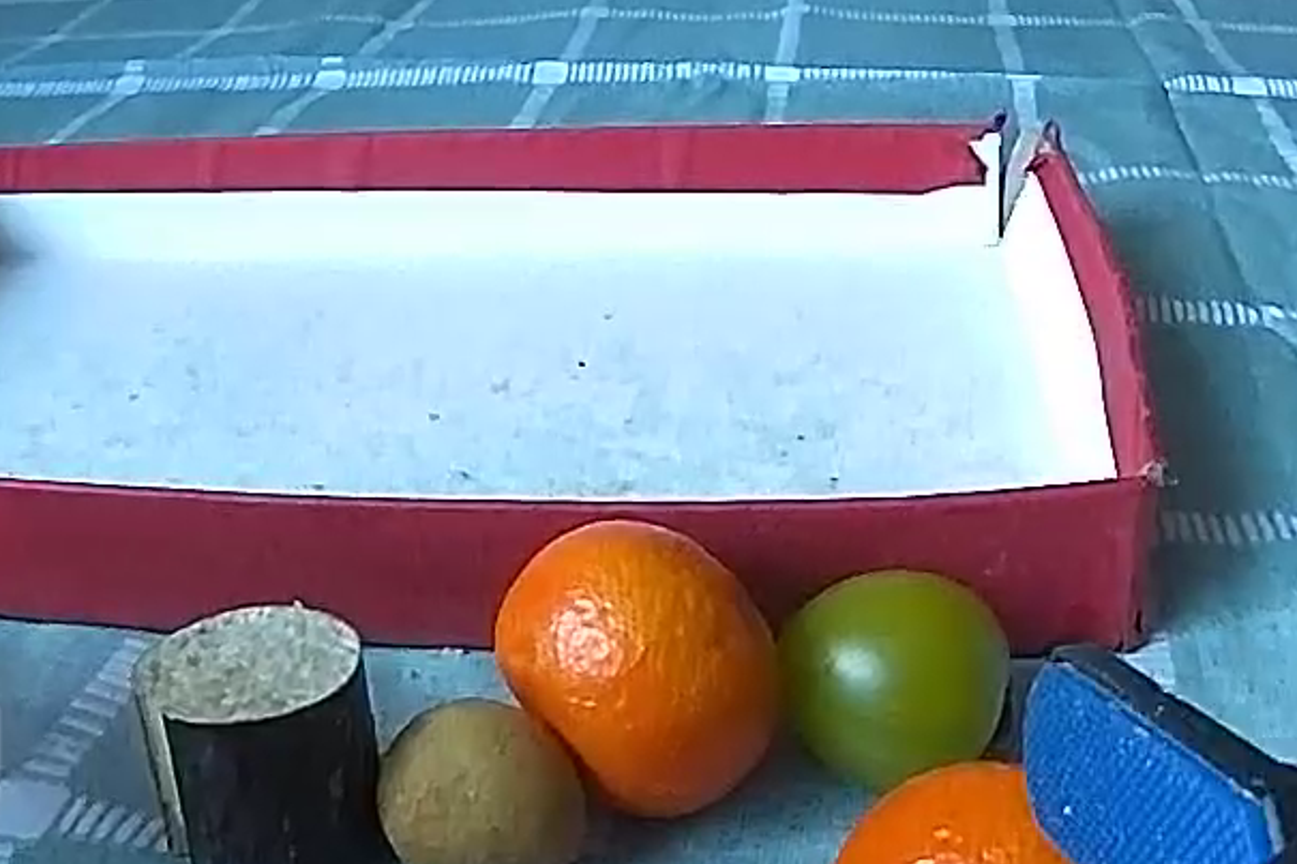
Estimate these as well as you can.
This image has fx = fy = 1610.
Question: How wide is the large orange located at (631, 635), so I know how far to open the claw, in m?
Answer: 0.044 m

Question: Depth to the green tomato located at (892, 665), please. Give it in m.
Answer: 0.224 m

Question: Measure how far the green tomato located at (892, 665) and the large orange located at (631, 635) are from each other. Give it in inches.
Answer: 1.6 in

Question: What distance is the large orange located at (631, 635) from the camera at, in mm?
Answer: 218 mm

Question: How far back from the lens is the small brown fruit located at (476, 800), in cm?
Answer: 21.2 cm

